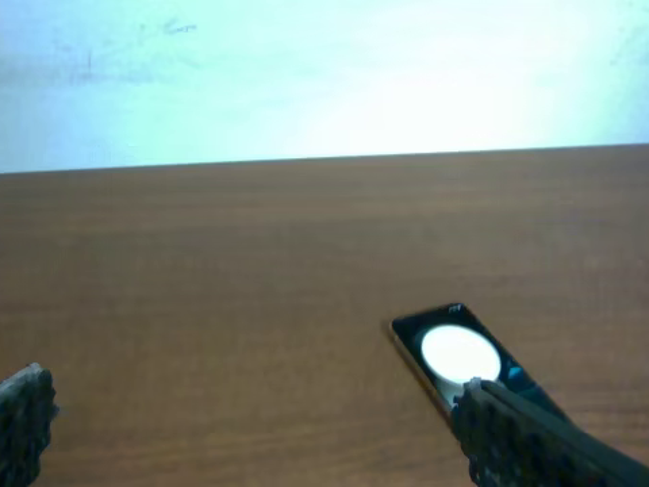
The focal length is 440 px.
the phone at [450, 351] separation from fingertips = 11.2 in
